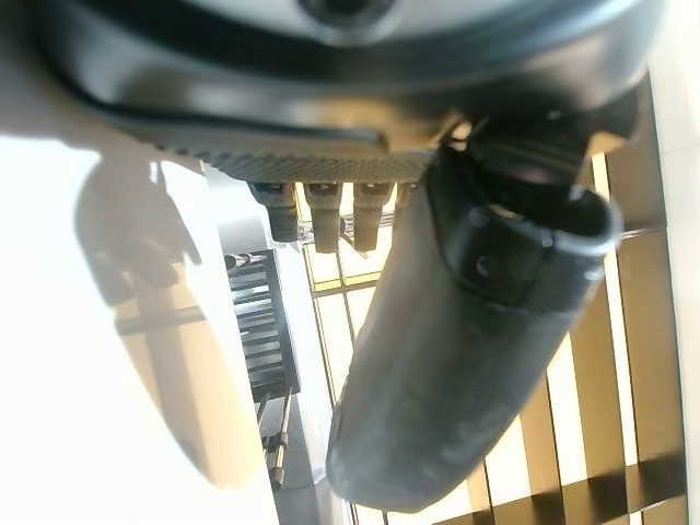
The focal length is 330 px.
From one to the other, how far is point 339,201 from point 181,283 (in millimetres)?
57

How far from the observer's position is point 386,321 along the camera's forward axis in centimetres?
6.6

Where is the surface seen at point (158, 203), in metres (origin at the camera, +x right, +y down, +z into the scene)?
(-0.054, -0.019, 0.087)

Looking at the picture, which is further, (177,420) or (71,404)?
(177,420)

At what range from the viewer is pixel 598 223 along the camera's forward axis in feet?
0.169

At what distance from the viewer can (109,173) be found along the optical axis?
0.221 ft

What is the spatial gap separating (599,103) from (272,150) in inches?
2.32

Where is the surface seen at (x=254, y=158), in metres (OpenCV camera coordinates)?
(-0.024, -0.026, 0.074)

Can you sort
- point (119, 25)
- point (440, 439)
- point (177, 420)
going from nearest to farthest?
point (119, 25) < point (440, 439) < point (177, 420)

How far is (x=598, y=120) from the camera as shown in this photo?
0.055 metres

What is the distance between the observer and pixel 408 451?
0.073 metres

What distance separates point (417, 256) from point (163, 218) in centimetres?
7.1

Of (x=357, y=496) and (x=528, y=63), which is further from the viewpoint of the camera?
(x=357, y=496)

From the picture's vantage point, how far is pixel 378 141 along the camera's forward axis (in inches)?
2.44

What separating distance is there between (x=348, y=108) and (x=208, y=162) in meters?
0.040

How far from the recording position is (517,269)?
0.050 metres

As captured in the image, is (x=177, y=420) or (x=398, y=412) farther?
(x=177, y=420)

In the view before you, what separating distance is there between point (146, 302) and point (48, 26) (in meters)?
0.052

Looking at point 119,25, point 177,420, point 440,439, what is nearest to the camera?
point 119,25

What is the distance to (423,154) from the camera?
6.6 centimetres

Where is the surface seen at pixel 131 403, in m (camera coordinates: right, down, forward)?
(-0.054, 0.029, 0.077)

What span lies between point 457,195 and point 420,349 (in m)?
0.028

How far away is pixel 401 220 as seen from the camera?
6.1 cm
